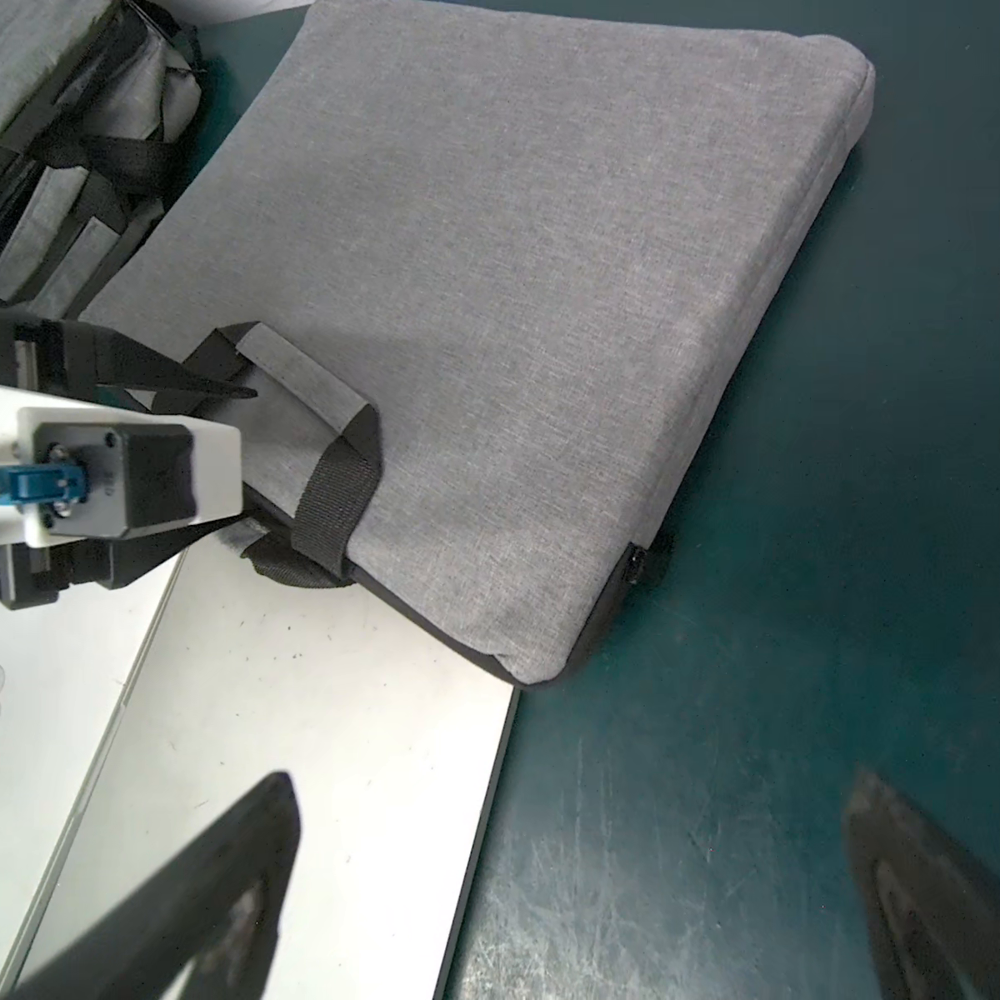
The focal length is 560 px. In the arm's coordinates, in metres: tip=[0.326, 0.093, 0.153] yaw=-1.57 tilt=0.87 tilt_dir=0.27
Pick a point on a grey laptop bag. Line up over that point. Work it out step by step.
Grey laptop bag: at (523, 285)
Spot straight below the gripper: (671, 760)
Offset right in the picture: about -0.050 m
Offset up in the picture: about 0.191 m
Picture right, in the arm's axes = (cos(yaw), sin(yaw)) = (cos(-1.57), sin(-1.57)) = (0.001, -1.000)
Picture up, in the arm's axes = (-sin(yaw), cos(yaw)) = (1.000, 0.001)
Move = offset right * picture right + offset up * picture up = -0.050 * (0.001, -1.000) + 0.191 * (1.000, 0.001) = (0.191, 0.050) m
New position = tip + move = (0.326, 0.093) + (0.191, 0.050) = (0.517, 0.143) m
Distance to move = sqrt(0.191^2 + 0.050^2) = 0.197 m
Lined up before the move (within 0.02 m)? 0.197 >= 0.02, so no
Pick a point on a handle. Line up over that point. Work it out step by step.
Handle: at (309, 381)
Spot straight below the gripper: (671, 760)
Offset right in the picture: about -0.155 m
Offset up in the picture: about 0.155 m
Picture right, in the arm's axes = (cos(yaw), sin(yaw)) = (cos(-1.57), sin(-1.57)) = (0.001, -1.000)
Picture up, in the arm's axes = (-sin(yaw), cos(yaw)) = (1.000, 0.001)
Move = offset right * picture right + offset up * picture up = -0.155 * (0.001, -1.000) + 0.155 * (1.000, 0.001) = (0.155, 0.155) m
New position = tip + move = (0.326, 0.093) + (0.155, 0.155) = (0.481, 0.248) m
Distance to move = sqrt(0.155^2 + 0.155^2) = 0.219 m
Lined up before the move (within 0.02 m)? 0.219 >= 0.02, so no
